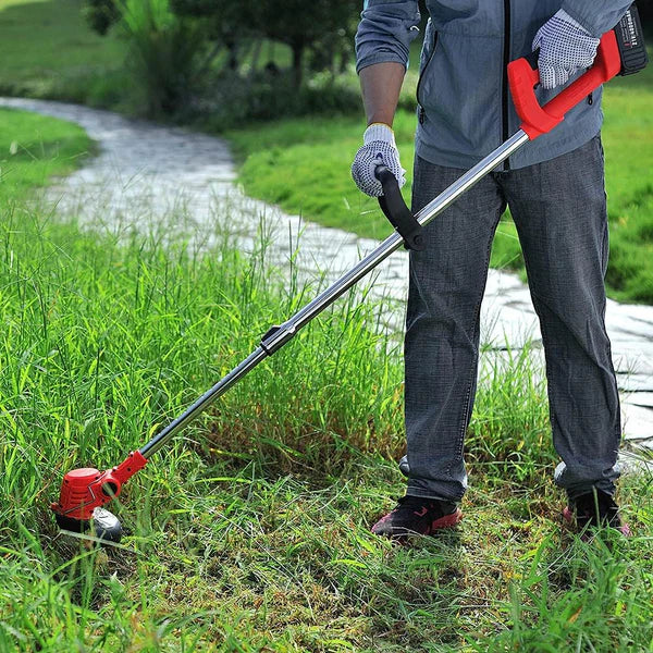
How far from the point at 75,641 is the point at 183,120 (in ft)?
41.5

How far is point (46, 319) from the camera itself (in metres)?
2.89

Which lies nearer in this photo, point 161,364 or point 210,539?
point 210,539

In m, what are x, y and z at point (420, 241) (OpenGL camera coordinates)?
(0.23, 0.21, -2.36)

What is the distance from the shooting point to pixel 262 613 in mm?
2268

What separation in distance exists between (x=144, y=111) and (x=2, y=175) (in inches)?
471

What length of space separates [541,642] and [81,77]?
19.1m

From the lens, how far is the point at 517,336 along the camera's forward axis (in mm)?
3990

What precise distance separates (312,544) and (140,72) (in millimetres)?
12719

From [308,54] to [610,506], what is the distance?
1405 cm

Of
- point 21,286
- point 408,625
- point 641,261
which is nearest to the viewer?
point 408,625

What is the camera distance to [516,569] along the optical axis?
2.50 m

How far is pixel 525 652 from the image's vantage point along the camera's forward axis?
1.93m

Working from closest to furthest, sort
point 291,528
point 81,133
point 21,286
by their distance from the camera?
point 291,528, point 21,286, point 81,133

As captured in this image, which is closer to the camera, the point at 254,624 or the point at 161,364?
the point at 254,624

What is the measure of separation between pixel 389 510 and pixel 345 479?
212 millimetres

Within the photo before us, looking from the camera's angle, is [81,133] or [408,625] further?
[81,133]

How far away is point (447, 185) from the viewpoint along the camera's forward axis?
252cm

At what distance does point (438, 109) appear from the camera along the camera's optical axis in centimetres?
246

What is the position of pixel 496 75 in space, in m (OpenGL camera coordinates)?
(0.42, 0.61, -2.38)

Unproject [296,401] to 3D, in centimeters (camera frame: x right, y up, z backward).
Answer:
(-10, -24, -310)

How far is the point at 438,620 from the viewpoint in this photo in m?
2.29

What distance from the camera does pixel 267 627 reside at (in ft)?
7.36
